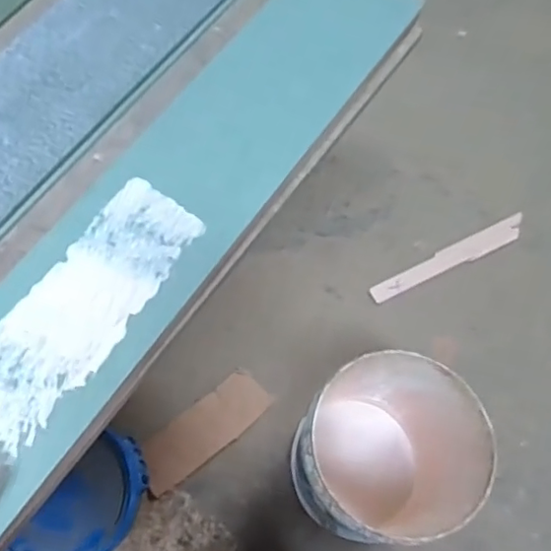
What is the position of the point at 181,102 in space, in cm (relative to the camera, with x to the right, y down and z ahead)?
(-10.6, -19.5, 66.0)

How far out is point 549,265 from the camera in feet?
4.808

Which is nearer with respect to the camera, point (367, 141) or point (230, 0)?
point (230, 0)

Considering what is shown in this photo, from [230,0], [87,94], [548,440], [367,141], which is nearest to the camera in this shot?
[87,94]

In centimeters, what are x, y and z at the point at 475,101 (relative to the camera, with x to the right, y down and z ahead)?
(56.9, -49.7, 172.5)

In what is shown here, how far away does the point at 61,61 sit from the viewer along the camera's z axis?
67.7cm

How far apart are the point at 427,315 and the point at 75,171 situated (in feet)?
3.285

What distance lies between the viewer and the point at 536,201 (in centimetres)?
154.2

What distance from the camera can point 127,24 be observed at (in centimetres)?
71.0

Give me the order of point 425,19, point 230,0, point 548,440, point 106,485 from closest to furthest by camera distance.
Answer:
point 230,0 < point 106,485 < point 548,440 < point 425,19

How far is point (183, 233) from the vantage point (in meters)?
0.587

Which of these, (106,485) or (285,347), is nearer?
(106,485)

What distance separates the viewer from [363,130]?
5.186 ft

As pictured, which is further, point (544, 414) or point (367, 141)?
point (367, 141)

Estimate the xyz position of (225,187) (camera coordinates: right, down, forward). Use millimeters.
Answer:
(-53, -92, 619)

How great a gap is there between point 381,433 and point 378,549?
242 millimetres

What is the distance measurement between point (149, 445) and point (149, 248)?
0.757 metres

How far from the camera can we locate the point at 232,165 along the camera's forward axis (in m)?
0.634

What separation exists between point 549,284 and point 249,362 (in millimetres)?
749

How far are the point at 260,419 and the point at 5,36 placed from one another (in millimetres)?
880

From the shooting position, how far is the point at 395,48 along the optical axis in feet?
2.459

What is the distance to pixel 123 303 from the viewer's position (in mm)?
551

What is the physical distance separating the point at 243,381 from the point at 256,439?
0.125 metres
